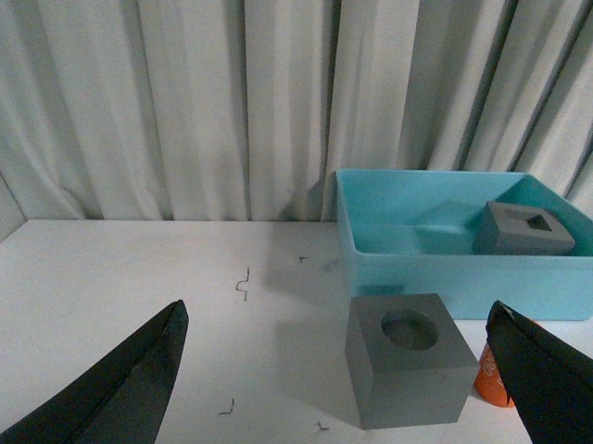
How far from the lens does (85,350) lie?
410 millimetres

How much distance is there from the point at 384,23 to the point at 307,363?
0.427 metres

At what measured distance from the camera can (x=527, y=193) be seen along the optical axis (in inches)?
22.79

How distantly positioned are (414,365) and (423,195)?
37.0cm

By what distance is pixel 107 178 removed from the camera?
0.591 meters

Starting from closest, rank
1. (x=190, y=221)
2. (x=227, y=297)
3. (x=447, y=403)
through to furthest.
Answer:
(x=447, y=403)
(x=227, y=297)
(x=190, y=221)

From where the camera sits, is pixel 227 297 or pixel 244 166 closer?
pixel 227 297

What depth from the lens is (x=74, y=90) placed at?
0.510 m

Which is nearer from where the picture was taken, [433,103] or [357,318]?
[357,318]

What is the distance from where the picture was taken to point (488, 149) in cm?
57.4

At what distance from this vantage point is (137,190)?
60.2 centimetres

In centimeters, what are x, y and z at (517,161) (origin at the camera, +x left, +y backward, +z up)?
(-36.3, -60.3, 10.9)

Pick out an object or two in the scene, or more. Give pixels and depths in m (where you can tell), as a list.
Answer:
- recessed cube [408, 371]: 0.289 m
- orange cylinder [490, 381]

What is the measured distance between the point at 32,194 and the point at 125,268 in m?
0.240

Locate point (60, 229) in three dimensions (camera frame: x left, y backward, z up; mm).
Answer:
(396, -616, -4)

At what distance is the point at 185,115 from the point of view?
0.535m

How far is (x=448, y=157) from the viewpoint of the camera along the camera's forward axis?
58.7cm

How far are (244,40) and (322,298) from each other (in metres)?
0.360
